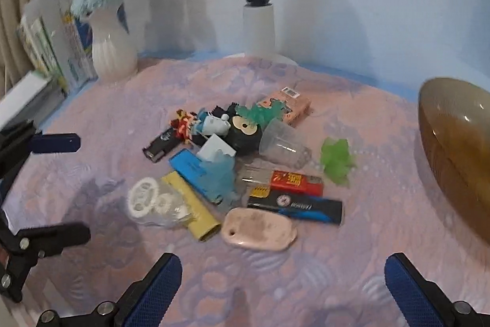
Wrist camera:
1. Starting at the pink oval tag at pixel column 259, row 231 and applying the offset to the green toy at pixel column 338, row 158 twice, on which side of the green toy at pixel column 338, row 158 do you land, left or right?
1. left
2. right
2.
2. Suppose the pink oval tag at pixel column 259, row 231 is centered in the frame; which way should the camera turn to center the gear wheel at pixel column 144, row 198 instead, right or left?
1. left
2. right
1.
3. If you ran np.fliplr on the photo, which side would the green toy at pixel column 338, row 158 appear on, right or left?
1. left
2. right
1.
